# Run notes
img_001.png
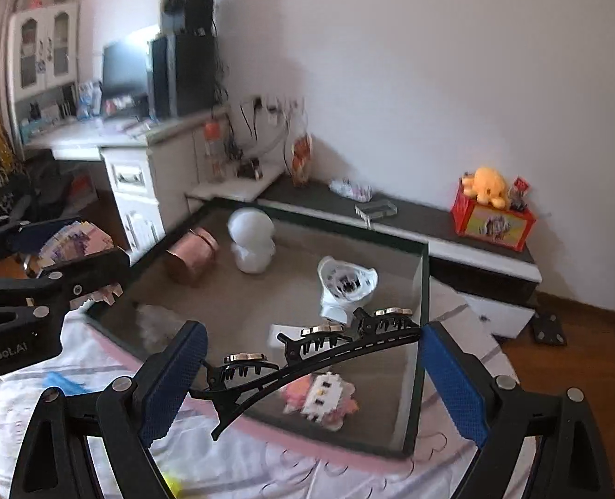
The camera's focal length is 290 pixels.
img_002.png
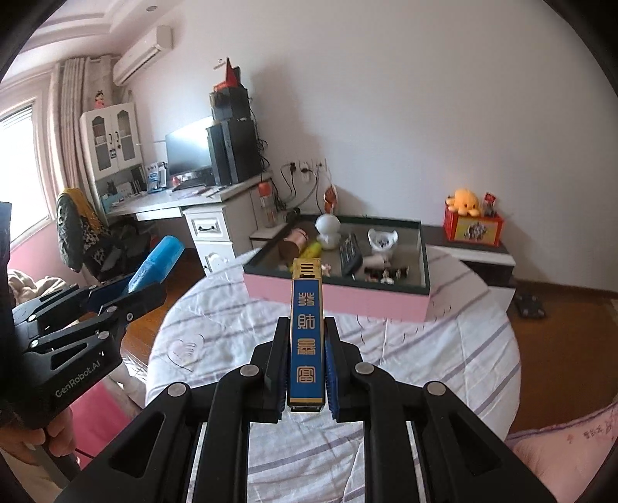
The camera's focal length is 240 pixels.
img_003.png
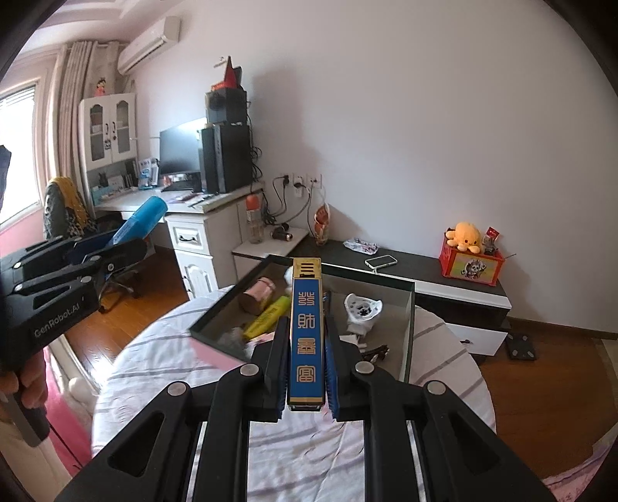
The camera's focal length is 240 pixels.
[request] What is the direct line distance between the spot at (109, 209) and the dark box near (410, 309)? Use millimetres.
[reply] The spot at (109, 209) and the dark box near (410, 309) sit about 1993 mm from each other.
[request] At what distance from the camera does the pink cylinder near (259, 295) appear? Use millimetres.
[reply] From where the picture was taken, the pink cylinder near (259, 295) is about 376 mm away.
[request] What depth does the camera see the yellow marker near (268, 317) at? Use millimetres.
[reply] Seen from the camera, the yellow marker near (268, 317) lies at a depth of 366 mm.
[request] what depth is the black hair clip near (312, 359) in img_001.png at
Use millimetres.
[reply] The depth of the black hair clip near (312, 359) in img_001.png is 105 mm.
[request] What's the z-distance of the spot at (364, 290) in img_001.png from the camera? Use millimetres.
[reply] In camera coordinates, the spot at (364, 290) in img_001.png has a depth of 255 mm.
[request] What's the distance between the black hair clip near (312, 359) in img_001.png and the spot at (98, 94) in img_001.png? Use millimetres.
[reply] The 3D distance between the black hair clip near (312, 359) in img_001.png and the spot at (98, 94) in img_001.png comes to 2169 mm.
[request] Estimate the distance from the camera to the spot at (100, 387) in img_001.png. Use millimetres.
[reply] The distance between the lens and the spot at (100, 387) in img_001.png is 190 mm.
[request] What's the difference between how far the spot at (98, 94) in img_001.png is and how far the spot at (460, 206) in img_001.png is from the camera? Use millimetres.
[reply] The spot at (98, 94) in img_001.png is farther from the camera than the spot at (460, 206) in img_001.png by 298 mm.
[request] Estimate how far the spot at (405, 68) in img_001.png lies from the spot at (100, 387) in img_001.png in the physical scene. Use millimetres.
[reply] The Euclidean distance from the spot at (100, 387) in img_001.png to the spot at (405, 68) in img_001.png measures 1244 mm.
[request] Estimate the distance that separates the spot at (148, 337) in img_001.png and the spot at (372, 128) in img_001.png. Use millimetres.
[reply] Measured point to point, the spot at (148, 337) in img_001.png and the spot at (372, 128) in img_001.png are 1129 mm apart.
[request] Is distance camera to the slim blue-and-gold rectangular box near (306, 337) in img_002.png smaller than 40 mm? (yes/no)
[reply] no
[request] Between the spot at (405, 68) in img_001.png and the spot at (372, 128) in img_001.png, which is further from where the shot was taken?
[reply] Seen from the camera, of the spot at (372, 128) in img_001.png and the spot at (405, 68) in img_001.png the further one is the spot at (372, 128) in img_001.png.
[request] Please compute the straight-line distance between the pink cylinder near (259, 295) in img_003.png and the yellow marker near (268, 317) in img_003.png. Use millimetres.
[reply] The vector from the pink cylinder near (259, 295) in img_003.png to the yellow marker near (268, 317) in img_003.png has a length of 38 mm.
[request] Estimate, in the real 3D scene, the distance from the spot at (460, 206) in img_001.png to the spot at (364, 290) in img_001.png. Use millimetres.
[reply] The Euclidean distance from the spot at (460, 206) in img_001.png to the spot at (364, 290) in img_001.png measures 985 mm.
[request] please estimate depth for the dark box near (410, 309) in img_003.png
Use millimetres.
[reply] The distance from the camera to the dark box near (410, 309) in img_003.png is 332 mm.
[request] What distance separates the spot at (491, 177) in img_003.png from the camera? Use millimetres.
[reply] Looking through the camera, the spot at (491, 177) in img_003.png is about 904 mm away.
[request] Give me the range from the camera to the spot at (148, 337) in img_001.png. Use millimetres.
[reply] The spot at (148, 337) in img_001.png appears at a camera distance of 227 mm.
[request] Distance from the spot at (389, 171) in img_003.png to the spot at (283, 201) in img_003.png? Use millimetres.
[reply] The spot at (283, 201) in img_003.png and the spot at (389, 171) in img_003.png sit about 648 mm from each other.
